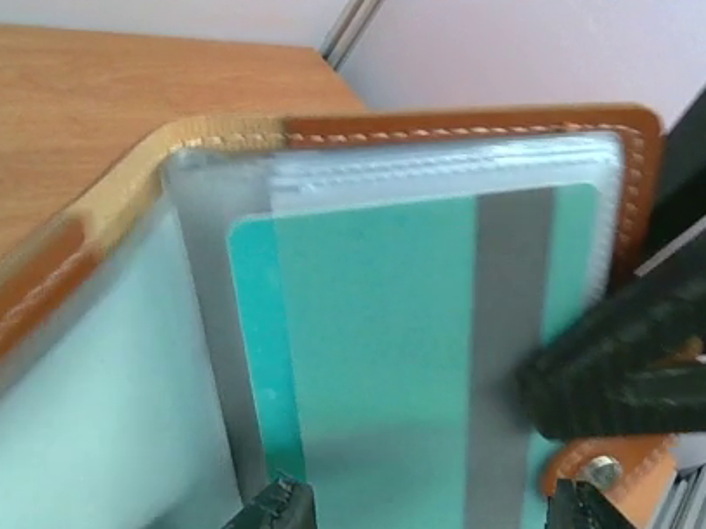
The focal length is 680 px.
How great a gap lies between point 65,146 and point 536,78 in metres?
0.52

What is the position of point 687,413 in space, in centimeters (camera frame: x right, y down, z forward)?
(5.4, 2.4, 10.5)

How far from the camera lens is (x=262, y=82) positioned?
2.631 ft

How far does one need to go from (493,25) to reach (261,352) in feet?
2.64

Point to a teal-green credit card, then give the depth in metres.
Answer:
(380, 370), 0.102 metres

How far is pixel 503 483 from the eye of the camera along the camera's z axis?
0.12 meters

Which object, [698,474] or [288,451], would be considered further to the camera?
[698,474]

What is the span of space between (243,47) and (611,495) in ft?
2.61

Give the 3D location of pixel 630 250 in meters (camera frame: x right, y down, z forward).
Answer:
(0.044, -0.002, 0.103)

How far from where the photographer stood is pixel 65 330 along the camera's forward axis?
7.9cm

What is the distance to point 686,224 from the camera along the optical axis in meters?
0.12

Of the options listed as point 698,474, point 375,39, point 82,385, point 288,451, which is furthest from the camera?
point 375,39

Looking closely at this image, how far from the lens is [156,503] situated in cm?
9.5

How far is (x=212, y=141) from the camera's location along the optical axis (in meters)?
0.09

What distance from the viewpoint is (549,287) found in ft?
0.33

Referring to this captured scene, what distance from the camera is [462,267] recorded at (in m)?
0.10

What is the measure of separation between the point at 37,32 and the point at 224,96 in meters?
0.18

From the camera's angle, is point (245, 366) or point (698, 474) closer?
point (245, 366)
